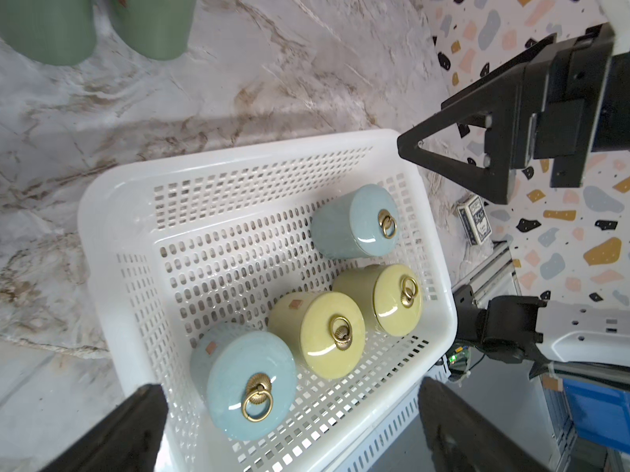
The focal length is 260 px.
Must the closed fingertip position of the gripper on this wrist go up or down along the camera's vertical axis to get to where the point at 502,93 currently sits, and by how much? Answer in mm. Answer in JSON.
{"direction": "up", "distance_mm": 122}

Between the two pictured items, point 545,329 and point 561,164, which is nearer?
point 561,164

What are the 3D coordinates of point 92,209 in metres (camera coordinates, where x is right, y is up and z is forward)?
(-0.140, 0.016, 0.156)

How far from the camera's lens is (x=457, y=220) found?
0.590m

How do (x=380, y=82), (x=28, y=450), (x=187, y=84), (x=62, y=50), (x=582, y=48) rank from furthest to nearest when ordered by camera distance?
(x=380, y=82), (x=187, y=84), (x=62, y=50), (x=28, y=450), (x=582, y=48)

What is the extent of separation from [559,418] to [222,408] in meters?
0.973

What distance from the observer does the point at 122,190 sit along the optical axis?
167mm

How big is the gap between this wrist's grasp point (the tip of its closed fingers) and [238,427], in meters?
0.142

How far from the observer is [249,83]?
0.350 m

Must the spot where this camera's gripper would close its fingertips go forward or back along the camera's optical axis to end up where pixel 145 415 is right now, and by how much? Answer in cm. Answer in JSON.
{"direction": "back", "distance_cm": 1.7}

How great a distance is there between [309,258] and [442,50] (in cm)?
62.7

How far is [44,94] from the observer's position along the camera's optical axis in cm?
22.6

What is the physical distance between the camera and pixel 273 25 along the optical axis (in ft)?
1.259

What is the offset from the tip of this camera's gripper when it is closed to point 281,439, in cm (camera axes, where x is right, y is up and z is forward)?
(-2.4, -12.6, 14.9)

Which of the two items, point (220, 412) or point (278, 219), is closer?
point (220, 412)

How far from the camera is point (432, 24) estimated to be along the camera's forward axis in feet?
2.227

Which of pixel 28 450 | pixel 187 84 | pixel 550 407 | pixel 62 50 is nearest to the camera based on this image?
pixel 28 450

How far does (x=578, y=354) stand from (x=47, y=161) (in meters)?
0.617

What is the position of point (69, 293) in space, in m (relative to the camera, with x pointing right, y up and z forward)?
(-0.220, -0.048, 0.217)

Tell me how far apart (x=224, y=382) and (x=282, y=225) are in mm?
193

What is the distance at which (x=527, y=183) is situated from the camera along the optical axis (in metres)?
0.641

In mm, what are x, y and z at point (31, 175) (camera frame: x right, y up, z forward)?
(-249, 50, 214)

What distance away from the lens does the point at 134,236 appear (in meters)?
0.206

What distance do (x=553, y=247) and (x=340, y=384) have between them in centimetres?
62.4

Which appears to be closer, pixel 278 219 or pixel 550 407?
pixel 278 219

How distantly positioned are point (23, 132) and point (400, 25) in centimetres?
62.7

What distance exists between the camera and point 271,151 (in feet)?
0.766
